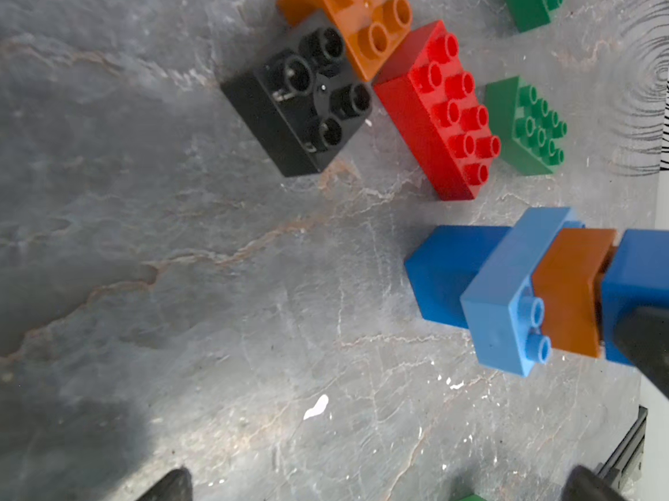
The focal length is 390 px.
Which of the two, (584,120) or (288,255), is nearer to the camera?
(288,255)

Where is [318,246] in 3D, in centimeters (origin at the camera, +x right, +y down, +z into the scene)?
(-0.5, -0.1, 14.2)

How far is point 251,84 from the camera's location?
10.7 centimetres

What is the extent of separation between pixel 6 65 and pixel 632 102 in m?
0.54

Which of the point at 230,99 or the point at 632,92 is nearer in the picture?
the point at 230,99

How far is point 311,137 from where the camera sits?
113mm

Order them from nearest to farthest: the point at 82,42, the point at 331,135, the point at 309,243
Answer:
the point at 82,42 < the point at 331,135 < the point at 309,243

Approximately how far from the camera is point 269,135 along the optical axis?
0.12 metres

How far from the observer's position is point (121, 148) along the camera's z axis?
0.10 meters

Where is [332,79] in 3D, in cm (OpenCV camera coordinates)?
(0.0, -4.8, 11.8)

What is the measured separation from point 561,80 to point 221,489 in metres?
0.32

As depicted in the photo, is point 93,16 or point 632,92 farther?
point 632,92

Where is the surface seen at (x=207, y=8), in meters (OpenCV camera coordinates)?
(-0.034, -0.062, 0.113)

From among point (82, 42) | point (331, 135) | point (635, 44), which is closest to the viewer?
point (82, 42)

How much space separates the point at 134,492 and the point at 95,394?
2.8 centimetres

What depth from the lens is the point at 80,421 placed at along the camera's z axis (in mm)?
99

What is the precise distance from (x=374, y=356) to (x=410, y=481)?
70 millimetres

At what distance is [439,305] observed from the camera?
16.9 cm

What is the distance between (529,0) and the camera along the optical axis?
212mm

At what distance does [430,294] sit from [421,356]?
3.3cm

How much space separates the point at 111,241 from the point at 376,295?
0.317 feet

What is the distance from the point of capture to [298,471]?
0.14 metres

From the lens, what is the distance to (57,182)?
0.09 m
